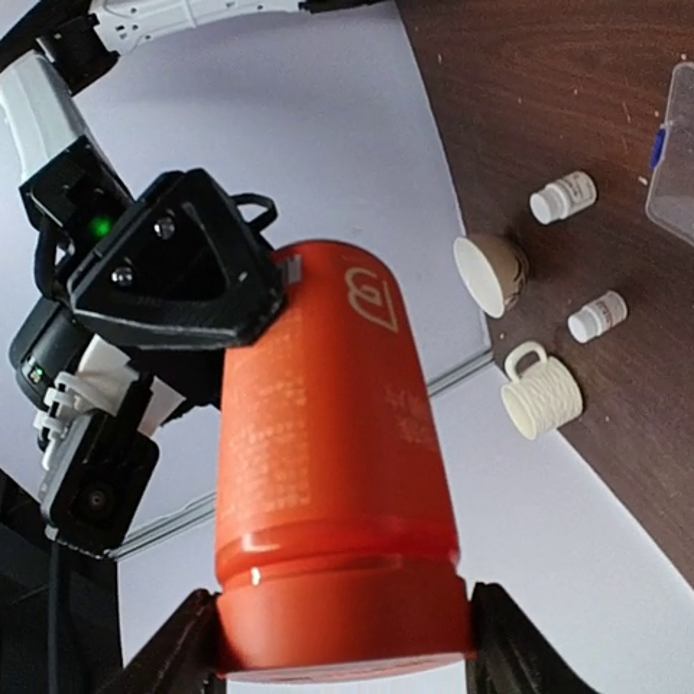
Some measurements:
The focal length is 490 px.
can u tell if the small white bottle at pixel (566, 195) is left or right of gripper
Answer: right
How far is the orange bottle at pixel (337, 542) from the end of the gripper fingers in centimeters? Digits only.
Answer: 2.9
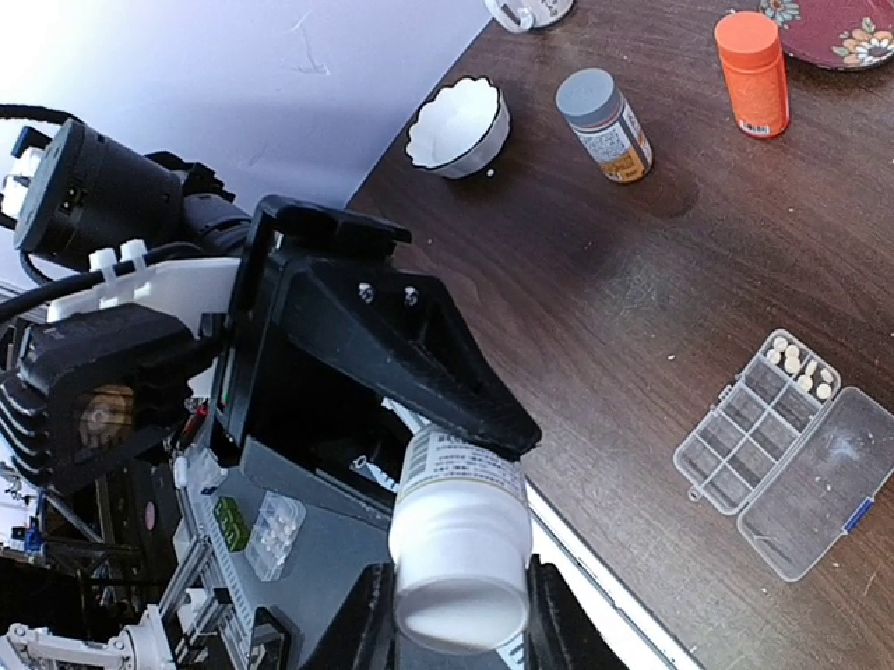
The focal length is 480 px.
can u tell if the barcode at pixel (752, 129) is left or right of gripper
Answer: right
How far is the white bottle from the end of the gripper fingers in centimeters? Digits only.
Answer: 1.6
